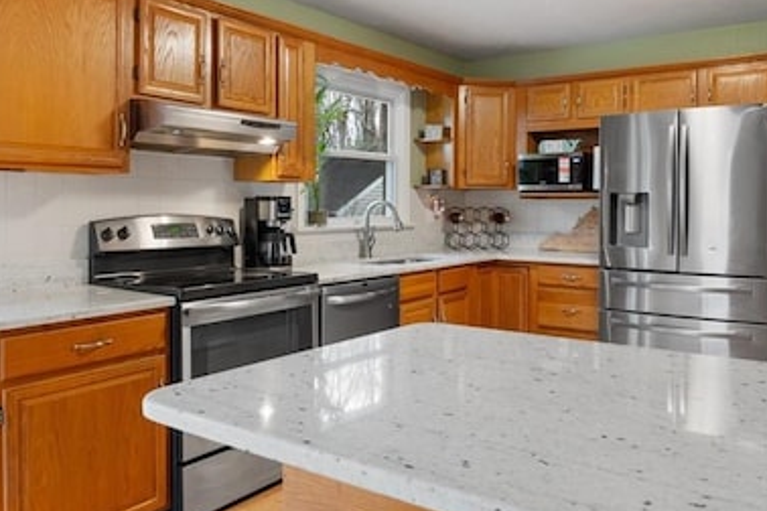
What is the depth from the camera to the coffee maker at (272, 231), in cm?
349.2
